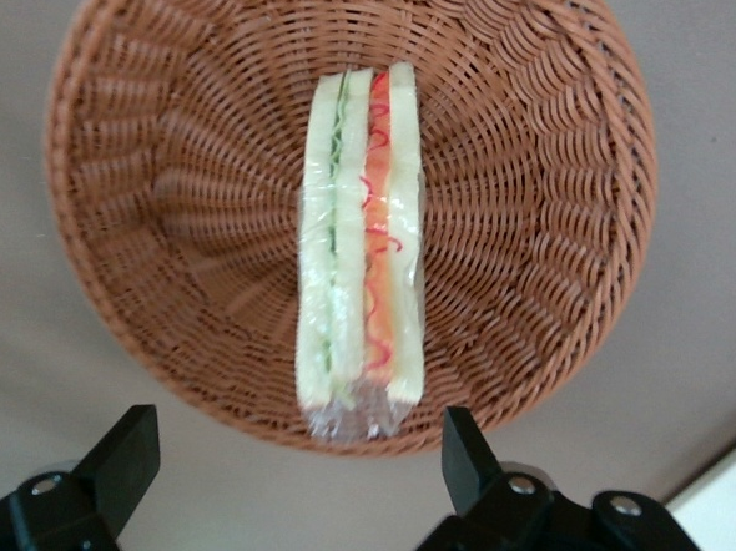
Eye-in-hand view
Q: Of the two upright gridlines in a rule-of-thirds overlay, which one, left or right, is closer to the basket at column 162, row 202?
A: Left.
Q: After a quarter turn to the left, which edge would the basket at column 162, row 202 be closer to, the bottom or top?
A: Bottom.
